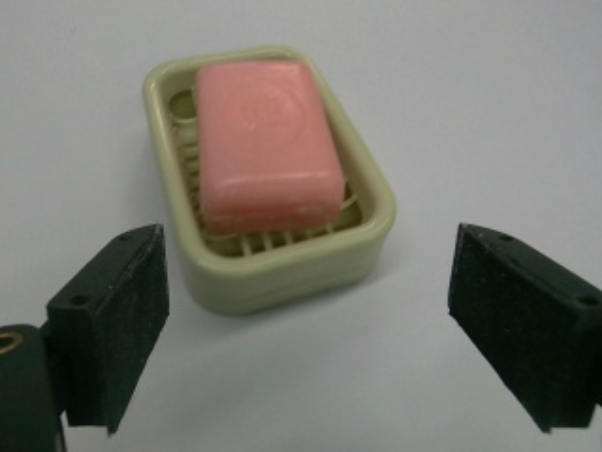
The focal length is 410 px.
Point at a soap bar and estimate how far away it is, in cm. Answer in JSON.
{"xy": [268, 142], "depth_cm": 15.2}
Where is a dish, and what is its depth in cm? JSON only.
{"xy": [281, 277], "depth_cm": 14.9}
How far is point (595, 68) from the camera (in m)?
0.263
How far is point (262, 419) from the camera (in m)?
0.144
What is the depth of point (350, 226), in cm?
16.6
